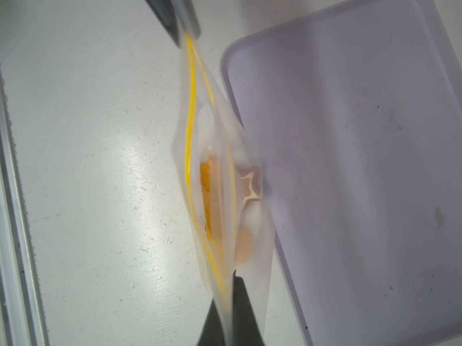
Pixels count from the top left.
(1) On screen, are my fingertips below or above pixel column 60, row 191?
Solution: In the photo, the fingertips are below pixel column 60, row 191.
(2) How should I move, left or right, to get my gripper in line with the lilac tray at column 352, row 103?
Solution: To line up with the lilac tray at column 352, row 103, the gripper must shift right.
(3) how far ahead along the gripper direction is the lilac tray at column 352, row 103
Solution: Along the tool axis, the lilac tray at column 352, row 103 sits beyond the tool tip by 20.4 centimeters.
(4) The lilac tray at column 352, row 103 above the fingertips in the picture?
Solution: Yes.
